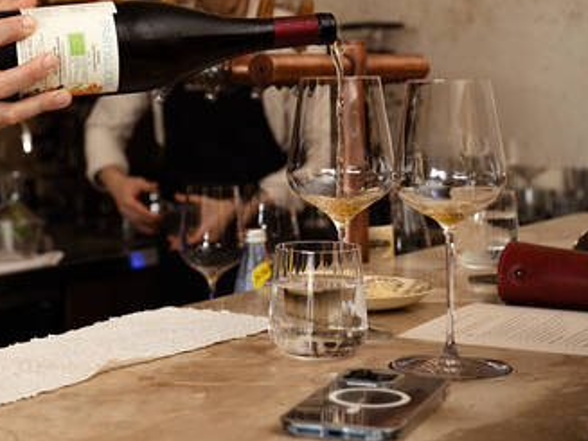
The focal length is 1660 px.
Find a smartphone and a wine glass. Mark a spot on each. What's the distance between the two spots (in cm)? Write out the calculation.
Smartphone: at (367, 407), depth ≈ 109.1 cm
Wine glass: at (450, 189), depth ≈ 126.5 cm
Offset across the image ≈ 16.3 cm
Depth offset = 126.5 − 109.1 = 17.4 cm
Total distance = √(offset across the image² + depth offset²) = √(16.3² + 17.4²) = 23.8 cm
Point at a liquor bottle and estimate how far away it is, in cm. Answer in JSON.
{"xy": [146, 44], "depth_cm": 137.7}
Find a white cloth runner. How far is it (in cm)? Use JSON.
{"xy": [36, 366], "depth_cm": 124.6}
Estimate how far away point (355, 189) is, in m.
1.323
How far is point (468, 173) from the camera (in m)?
1.263
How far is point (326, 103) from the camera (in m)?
1.362
